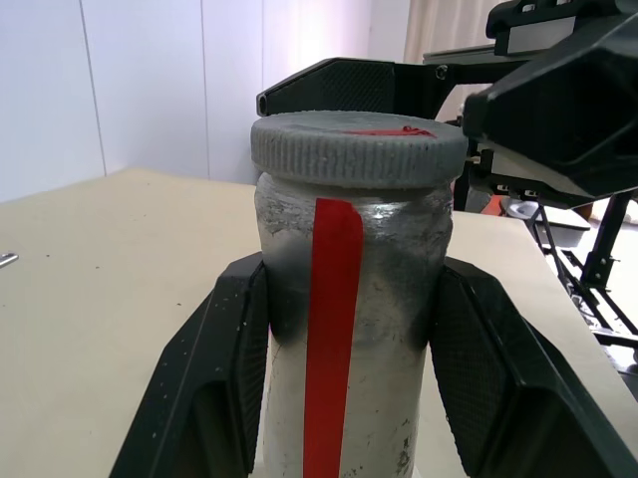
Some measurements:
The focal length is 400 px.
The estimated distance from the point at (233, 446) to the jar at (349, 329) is 0.03 meters.
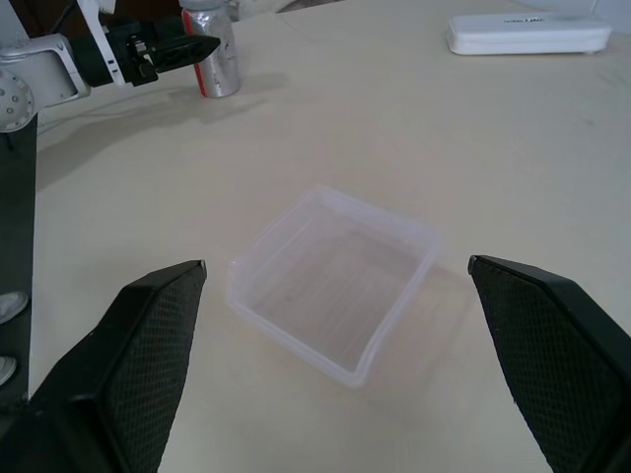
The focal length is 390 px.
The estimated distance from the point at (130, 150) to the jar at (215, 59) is 0.14 meters.
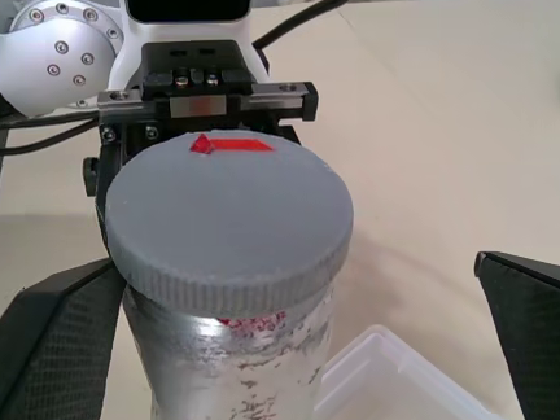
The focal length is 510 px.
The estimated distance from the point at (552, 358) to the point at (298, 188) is 0.05 meters.
